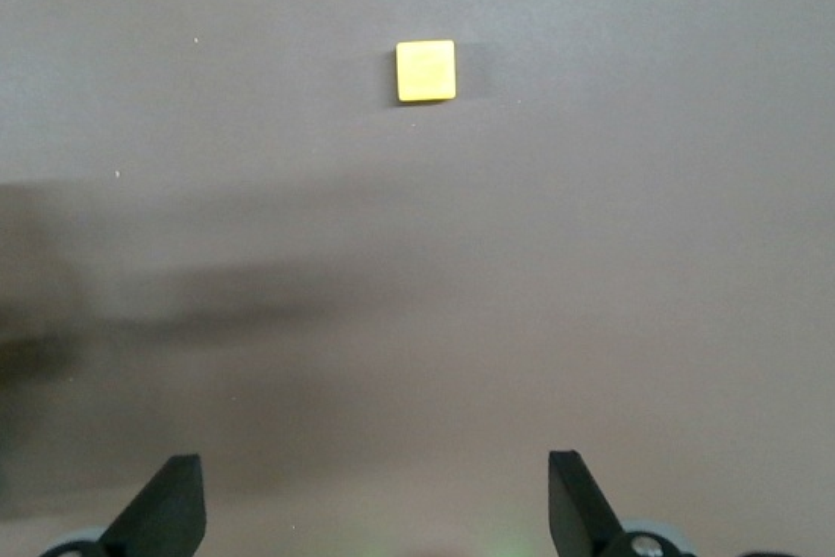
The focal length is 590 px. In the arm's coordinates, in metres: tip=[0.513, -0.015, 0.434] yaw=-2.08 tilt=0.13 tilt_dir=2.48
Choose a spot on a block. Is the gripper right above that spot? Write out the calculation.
Block: at (427, 62)
Spot straight below the gripper: (408, 200)
Gap right in the image: about 0.018 m
Gap up in the image: about 0.130 m
Image right, in the arm's axes = (cos(yaw), sin(yaw)) = (cos(-2.08), sin(-2.08)) = (-0.487, -0.873)
Image up, in the arm's axes = (-sin(yaw), cos(yaw)) = (0.873, -0.487)
Move = gap right * image right + gap up * image up = 0.018 * (-0.487, -0.873) + 0.130 * (0.873, -0.487) = (0.105, -0.079) m
Target = tip + move = (0.513, -0.015) + (0.105, -0.079) = (0.618, -0.094) m
Length of the move = sqrt(0.105^2 + (-0.079)^2) = 0.131 m
Lined up (within 0.02 m)? 0.131 >= 0.02, so no
